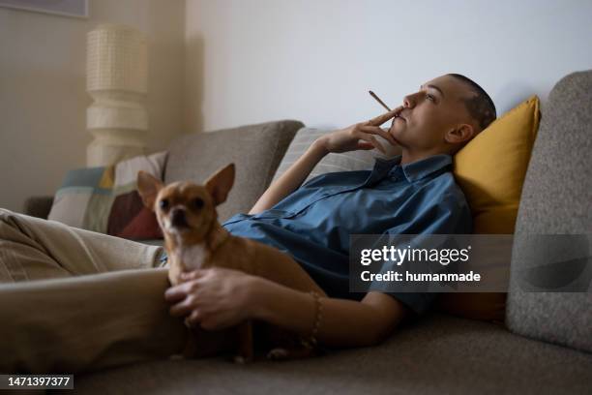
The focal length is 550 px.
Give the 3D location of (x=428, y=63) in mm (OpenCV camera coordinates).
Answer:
(409, -415, 1698)

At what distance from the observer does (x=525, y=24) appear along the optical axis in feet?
4.60

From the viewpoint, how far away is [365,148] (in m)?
1.38

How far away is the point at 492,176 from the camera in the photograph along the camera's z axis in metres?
1.14

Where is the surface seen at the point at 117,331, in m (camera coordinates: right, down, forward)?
(-0.26, 0.19, 0.80)

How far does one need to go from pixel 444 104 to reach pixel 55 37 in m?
2.49

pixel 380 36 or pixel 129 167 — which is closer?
pixel 380 36

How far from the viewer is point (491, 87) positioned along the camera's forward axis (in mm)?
1512

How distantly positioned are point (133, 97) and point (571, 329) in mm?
2586

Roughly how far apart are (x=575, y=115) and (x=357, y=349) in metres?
0.57

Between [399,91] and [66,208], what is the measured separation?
5.03 ft

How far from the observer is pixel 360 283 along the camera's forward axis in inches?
41.9

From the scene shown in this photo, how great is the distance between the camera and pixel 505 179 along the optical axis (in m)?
1.12

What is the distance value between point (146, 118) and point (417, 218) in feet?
7.51

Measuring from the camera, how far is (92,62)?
113 inches

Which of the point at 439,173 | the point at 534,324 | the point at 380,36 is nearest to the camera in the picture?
the point at 534,324

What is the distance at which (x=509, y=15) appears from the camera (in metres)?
1.45

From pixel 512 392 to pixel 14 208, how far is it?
115 inches

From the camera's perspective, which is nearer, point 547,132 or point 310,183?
point 547,132

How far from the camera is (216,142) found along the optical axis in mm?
2395

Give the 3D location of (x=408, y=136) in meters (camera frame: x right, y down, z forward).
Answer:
(0.27, -0.15, 1.31)

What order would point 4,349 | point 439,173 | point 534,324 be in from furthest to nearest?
point 439,173, point 534,324, point 4,349

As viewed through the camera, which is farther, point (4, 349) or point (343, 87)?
point (343, 87)
